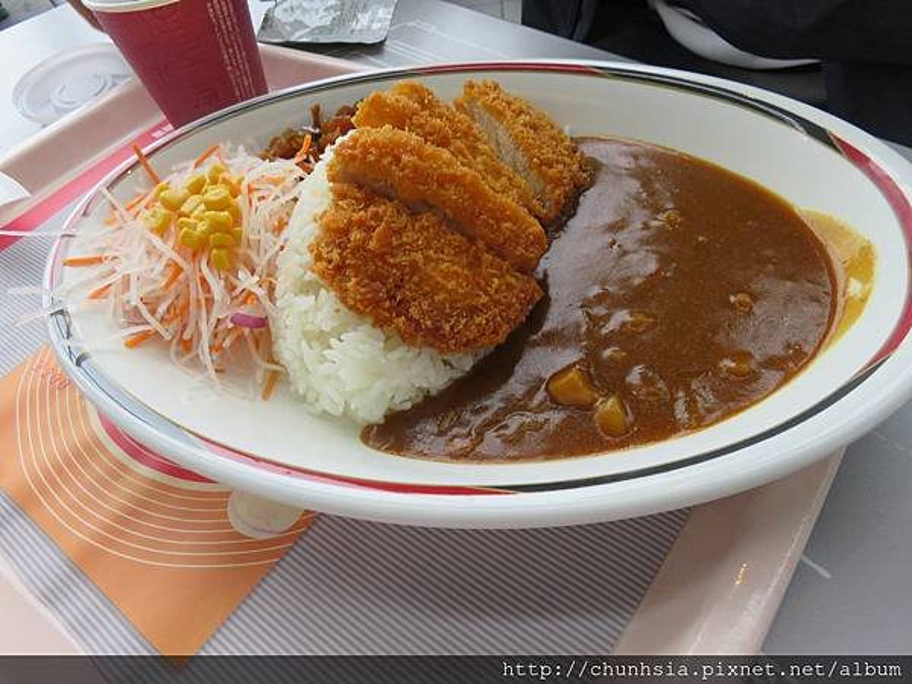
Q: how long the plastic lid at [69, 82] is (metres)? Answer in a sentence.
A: It's about 0.072 metres long.
